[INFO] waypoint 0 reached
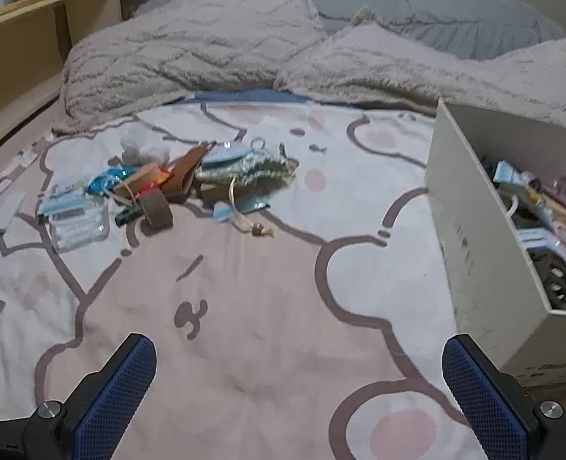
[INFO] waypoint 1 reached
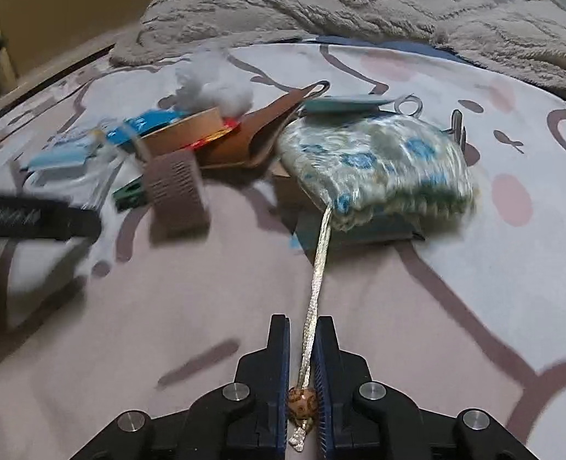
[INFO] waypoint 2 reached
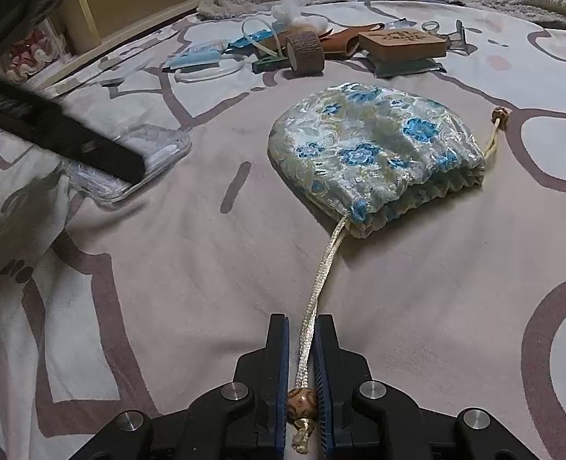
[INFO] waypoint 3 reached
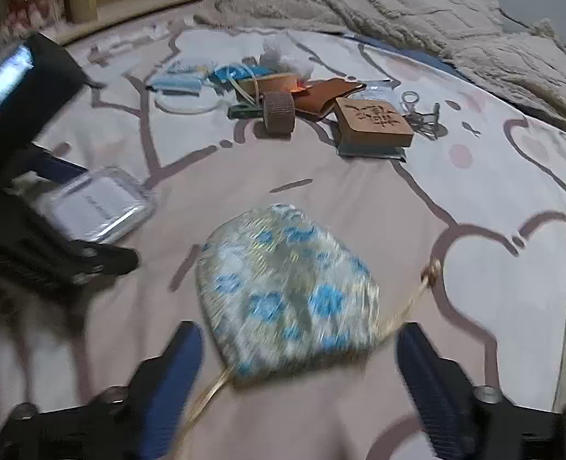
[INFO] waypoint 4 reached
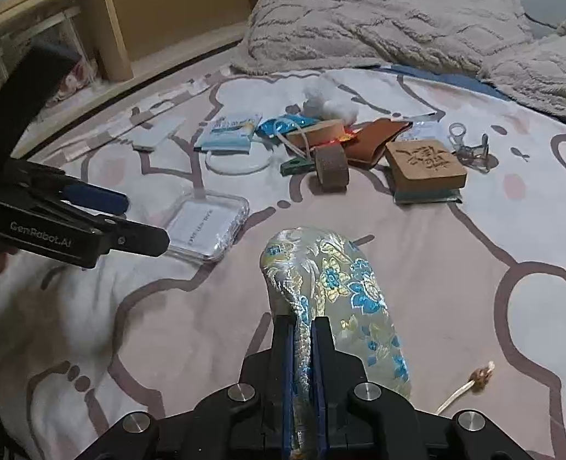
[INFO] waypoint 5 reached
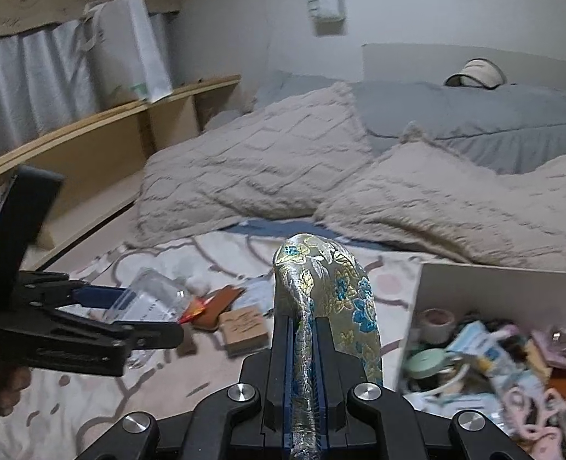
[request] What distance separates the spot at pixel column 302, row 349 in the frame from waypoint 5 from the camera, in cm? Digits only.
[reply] 10.3
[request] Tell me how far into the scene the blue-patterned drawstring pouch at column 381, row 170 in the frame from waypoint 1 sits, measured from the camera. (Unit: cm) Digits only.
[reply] 13.5
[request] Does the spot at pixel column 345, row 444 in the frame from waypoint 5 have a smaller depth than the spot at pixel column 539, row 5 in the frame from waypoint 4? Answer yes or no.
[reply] yes
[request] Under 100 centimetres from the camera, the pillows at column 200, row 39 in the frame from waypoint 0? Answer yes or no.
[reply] yes
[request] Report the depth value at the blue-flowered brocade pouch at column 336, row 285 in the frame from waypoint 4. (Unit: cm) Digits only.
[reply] 14.3
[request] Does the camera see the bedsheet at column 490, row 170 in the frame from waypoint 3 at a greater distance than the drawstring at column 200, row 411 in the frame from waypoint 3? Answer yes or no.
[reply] yes
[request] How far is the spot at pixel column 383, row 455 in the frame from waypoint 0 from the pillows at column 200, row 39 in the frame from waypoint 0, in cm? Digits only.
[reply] 77.8
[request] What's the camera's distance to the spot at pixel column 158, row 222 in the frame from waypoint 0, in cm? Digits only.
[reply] 34.8
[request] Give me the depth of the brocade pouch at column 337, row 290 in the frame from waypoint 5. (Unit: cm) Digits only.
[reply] 14.3
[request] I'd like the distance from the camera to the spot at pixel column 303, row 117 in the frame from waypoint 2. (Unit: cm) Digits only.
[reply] 18.4
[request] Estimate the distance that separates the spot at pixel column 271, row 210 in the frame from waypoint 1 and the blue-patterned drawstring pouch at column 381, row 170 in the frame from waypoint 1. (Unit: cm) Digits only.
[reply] 6.9
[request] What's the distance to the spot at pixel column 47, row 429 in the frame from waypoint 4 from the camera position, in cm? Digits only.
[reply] 15.1
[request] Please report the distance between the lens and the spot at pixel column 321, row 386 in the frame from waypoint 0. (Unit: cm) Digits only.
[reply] 22.2
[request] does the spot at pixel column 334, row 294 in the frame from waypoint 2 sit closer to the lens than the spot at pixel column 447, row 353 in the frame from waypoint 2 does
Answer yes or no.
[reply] no
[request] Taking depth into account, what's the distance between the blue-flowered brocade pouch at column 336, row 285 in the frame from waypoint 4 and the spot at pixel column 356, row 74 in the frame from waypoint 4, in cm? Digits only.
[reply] 49.2
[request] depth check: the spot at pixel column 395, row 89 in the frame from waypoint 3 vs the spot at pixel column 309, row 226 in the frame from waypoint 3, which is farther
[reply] spot at pixel column 395, row 89 in the frame from waypoint 3
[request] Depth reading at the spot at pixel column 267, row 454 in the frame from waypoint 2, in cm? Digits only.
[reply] 6.3
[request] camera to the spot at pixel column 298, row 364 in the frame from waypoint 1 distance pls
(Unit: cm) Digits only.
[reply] 11.6
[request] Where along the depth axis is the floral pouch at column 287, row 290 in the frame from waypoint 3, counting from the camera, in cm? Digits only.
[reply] 17.7
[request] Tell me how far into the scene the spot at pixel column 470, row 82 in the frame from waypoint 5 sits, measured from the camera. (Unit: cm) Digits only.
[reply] 83.4
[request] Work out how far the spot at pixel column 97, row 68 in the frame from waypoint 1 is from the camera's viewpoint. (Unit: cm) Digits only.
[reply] 37.2
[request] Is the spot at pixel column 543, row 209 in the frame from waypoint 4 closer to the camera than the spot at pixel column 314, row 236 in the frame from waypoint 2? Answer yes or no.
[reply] no
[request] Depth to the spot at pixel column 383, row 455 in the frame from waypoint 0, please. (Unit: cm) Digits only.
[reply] 17.7
